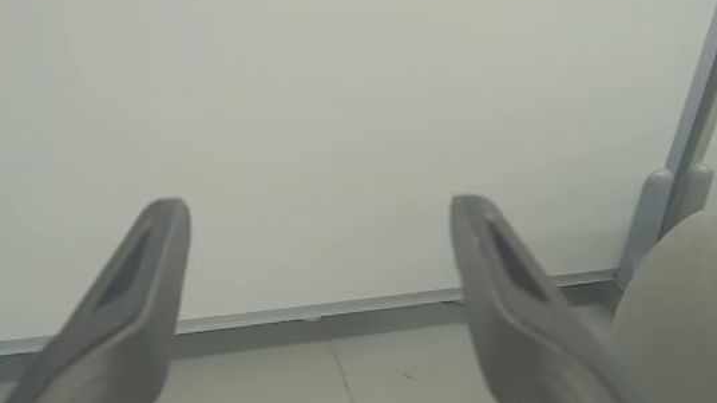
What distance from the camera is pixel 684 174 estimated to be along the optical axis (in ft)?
3.083

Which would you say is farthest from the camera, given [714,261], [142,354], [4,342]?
[4,342]

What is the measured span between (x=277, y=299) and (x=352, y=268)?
3.98 inches

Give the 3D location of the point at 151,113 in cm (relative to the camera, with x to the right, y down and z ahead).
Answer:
(-20.8, -8.9, 64.9)

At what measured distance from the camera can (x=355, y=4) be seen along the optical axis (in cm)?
66.0

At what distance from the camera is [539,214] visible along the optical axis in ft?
2.913

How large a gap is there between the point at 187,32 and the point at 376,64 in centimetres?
20.3

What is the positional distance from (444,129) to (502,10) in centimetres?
14.9

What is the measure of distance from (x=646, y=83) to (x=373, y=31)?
383 mm

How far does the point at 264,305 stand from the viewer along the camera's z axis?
2.673ft

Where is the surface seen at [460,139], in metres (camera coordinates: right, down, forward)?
(0.123, -0.074, 0.786)

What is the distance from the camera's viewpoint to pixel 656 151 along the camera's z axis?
899mm

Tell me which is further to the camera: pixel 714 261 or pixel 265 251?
pixel 265 251

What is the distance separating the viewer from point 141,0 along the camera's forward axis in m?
0.592

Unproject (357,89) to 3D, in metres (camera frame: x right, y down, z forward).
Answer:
(0.000, -0.123, 0.708)

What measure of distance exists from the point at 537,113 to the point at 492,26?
136mm

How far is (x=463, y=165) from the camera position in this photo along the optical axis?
2.642 feet

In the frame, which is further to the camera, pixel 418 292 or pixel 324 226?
pixel 418 292

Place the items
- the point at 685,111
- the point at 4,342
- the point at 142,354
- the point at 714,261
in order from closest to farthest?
1. the point at 142,354
2. the point at 714,261
3. the point at 4,342
4. the point at 685,111

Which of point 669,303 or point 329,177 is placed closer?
point 669,303

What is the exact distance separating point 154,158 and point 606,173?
588mm

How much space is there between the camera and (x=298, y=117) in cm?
70.2

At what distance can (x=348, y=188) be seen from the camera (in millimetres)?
769
